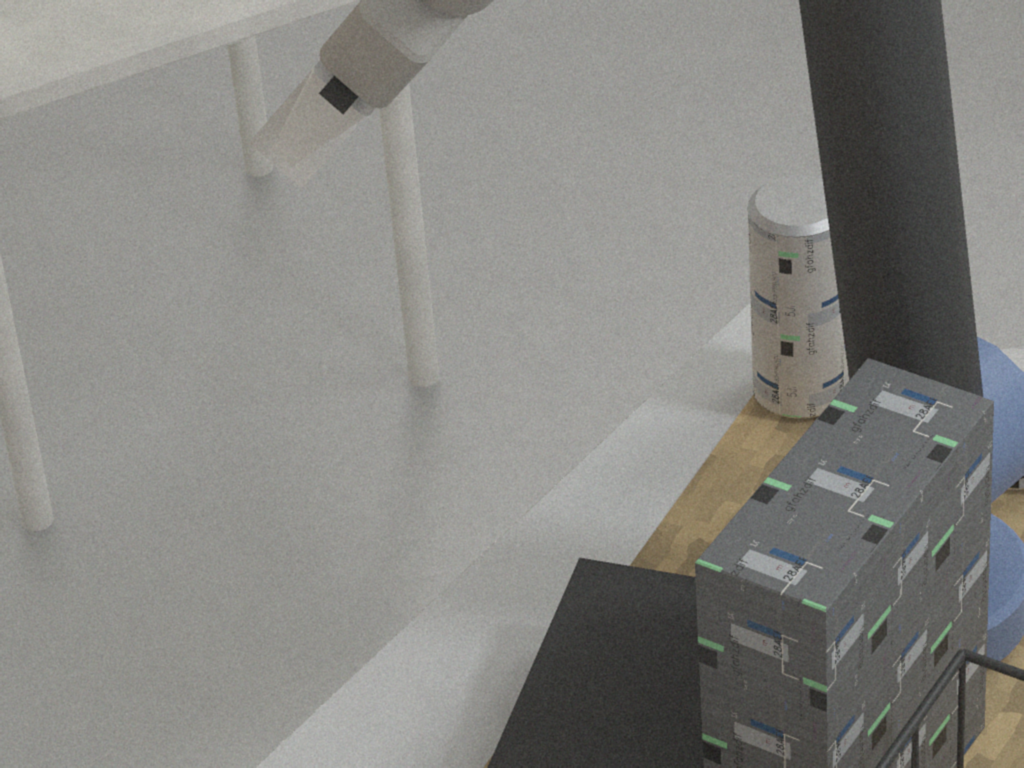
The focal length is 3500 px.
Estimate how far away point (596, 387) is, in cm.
318.5
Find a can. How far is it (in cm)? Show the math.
Pixel: (794, 299)
Edge pixels: (787, 176), (803, 418)
Size in pixels = sqrt((803 - 787)^2 + (418 - 176)^2) = 243 px
Actual size: about 13.9 cm
Distance = focal length * actual size / size in pixels = 3500 * 13.9 / 243 = 200.2 cm
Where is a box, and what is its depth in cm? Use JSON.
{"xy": [853, 585], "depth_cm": 152.1}
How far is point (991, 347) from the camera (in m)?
1.725
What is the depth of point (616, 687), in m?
1.706
